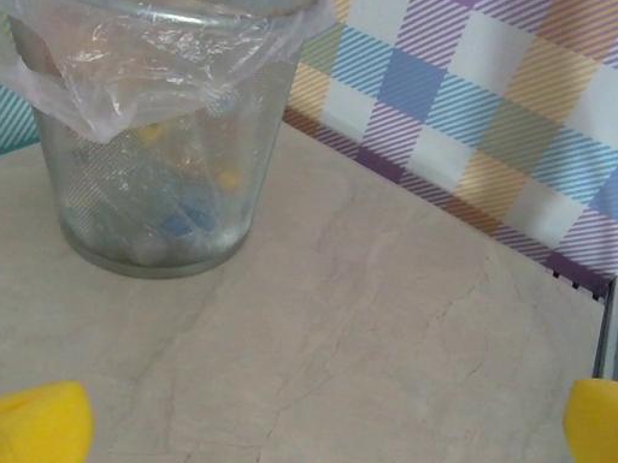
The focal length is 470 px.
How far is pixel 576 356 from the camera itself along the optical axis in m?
0.536

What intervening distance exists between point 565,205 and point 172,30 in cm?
59.2

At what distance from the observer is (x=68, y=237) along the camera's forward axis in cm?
49.2

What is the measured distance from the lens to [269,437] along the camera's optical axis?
0.394 meters

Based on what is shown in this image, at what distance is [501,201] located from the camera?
717 mm

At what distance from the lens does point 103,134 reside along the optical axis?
32.2cm

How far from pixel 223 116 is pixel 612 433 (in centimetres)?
35.0

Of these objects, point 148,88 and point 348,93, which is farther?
point 348,93

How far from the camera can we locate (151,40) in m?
0.300

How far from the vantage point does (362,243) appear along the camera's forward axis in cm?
60.0

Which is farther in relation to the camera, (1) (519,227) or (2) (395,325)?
(1) (519,227)

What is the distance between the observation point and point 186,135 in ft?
1.243

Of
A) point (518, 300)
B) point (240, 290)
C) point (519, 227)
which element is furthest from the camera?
point (519, 227)

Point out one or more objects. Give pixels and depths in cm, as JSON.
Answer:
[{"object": "bag liner", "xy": [100, 82], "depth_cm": 30.4}]

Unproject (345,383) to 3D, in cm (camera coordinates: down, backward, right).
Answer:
(14.3, -44.6, 3.4)

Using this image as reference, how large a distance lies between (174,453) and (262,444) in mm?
69

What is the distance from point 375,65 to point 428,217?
0.253 meters

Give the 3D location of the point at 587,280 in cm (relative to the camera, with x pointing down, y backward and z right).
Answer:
(7.5, -69.8, 42.1)
